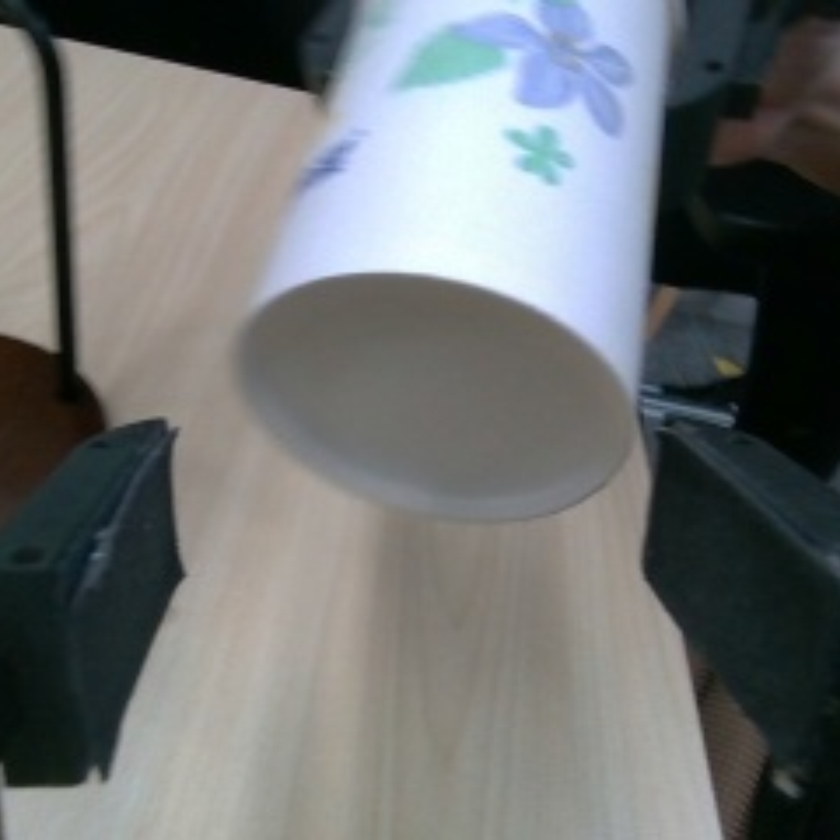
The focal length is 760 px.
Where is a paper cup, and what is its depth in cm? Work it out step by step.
Pixel: (439, 355)
Edge pixels: (280, 235), (646, 268)
Apparent span = sqrt((646 - 280)^2 + (268 - 235)^2) = 367 px
Real span ≈ 4.9 cm
Distance = focal length * real span / apparent span = 760 * 4.9 / 367 = 10.1 cm
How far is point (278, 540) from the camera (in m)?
0.23
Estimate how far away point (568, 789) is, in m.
0.19
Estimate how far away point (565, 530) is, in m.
0.25
